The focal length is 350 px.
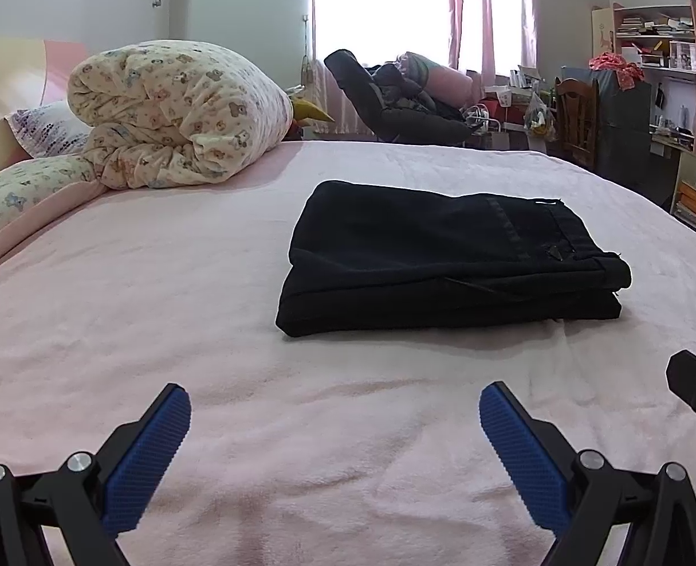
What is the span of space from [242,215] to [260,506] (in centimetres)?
44.9

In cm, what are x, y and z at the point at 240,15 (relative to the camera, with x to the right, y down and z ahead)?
(-73.5, -188.0, 185.5)

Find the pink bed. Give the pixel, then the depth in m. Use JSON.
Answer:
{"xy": [223, 316], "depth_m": 0.278}

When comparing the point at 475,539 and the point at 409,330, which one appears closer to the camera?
the point at 475,539

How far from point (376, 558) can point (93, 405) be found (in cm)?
19.4

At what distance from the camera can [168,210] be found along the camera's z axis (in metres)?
0.533

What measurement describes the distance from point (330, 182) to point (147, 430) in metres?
0.370

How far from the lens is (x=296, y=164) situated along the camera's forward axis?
0.842m

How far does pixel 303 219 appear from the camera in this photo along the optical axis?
353mm

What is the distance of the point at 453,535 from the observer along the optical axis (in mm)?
117

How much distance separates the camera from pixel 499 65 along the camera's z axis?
208.0cm

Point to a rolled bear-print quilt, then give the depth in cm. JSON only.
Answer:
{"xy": [177, 116], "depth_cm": 62.3}

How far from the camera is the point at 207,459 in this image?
0.480 ft

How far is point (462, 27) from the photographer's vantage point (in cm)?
188.0

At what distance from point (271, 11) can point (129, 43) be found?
1002mm

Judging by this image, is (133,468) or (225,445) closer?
(133,468)

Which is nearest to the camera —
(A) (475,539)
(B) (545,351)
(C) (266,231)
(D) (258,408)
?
(A) (475,539)

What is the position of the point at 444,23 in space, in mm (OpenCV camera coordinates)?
(669, -1752, 1840)

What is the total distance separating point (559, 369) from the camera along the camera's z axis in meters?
0.220
